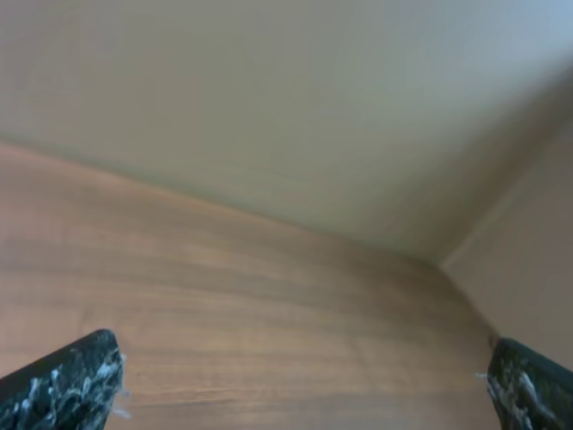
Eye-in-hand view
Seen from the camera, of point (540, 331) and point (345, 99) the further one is point (540, 331).
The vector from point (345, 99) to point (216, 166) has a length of 0.260 metres.
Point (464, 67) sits 0.739 metres from the camera.
